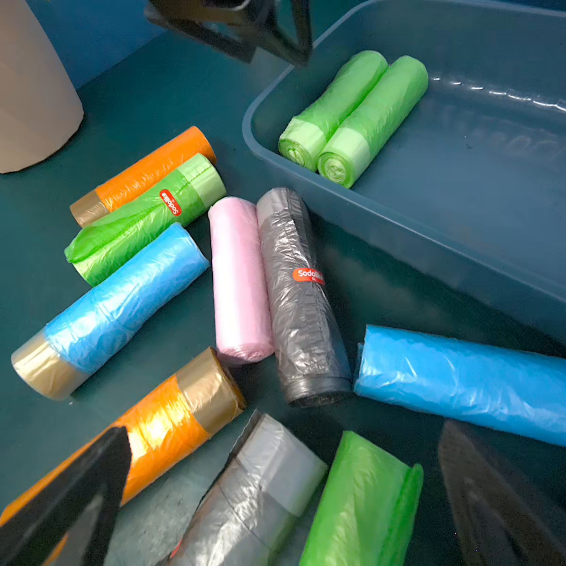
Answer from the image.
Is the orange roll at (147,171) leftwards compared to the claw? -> Yes
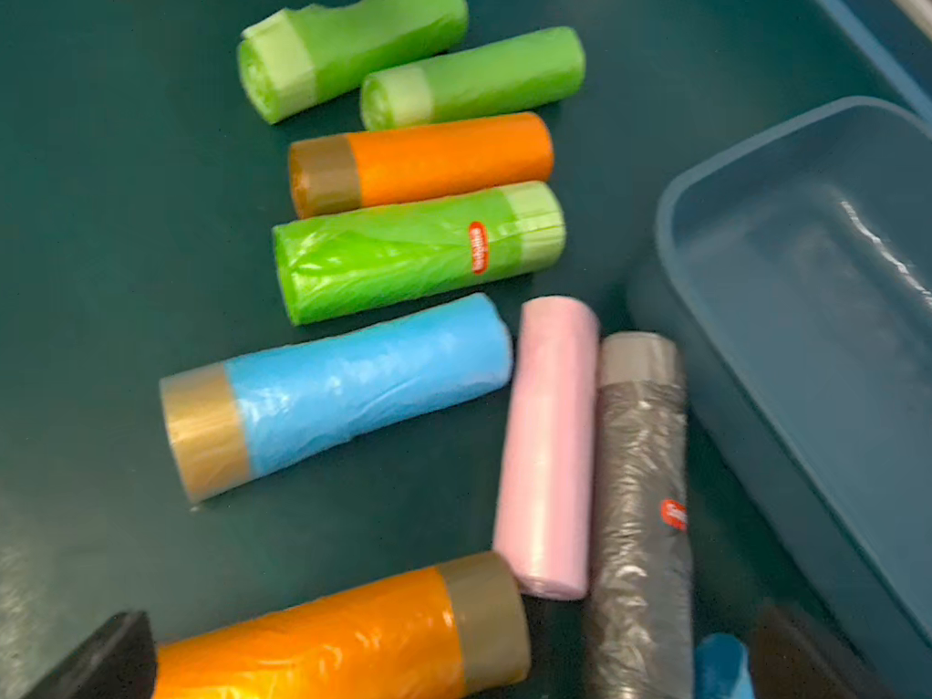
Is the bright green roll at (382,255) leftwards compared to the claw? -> Yes
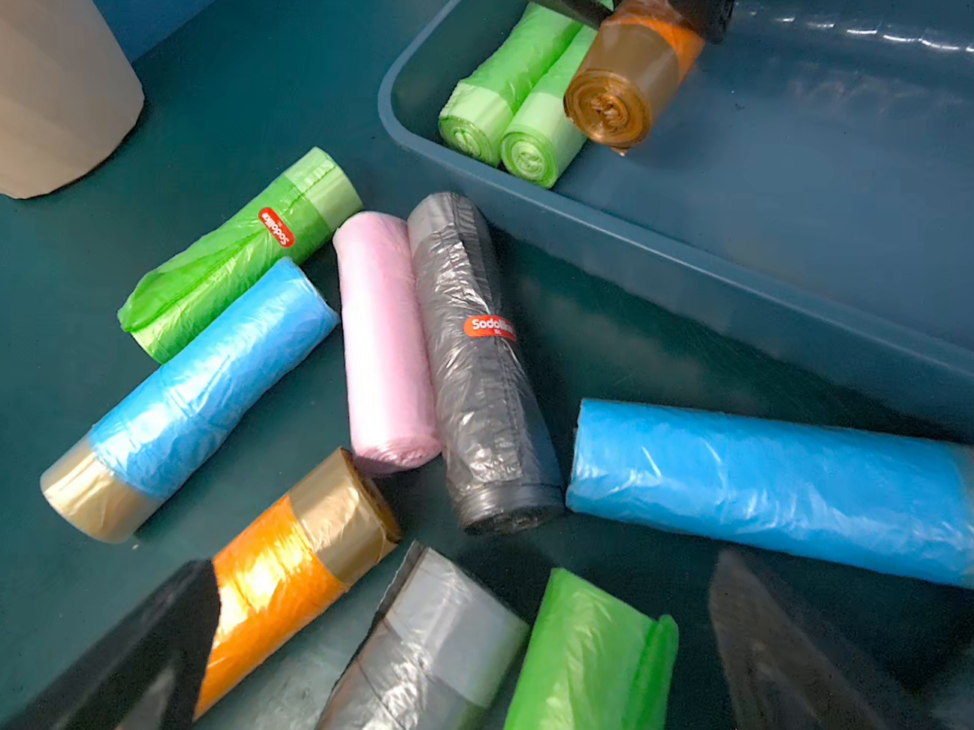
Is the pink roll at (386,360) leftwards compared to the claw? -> Yes
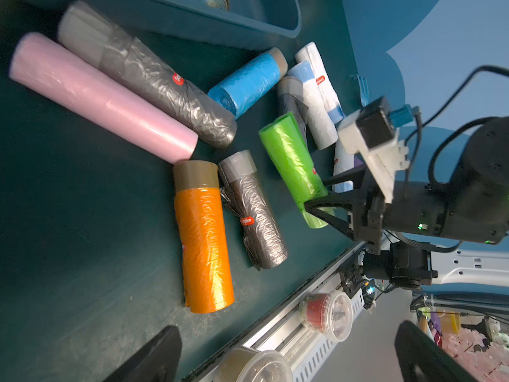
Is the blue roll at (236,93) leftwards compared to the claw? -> Yes
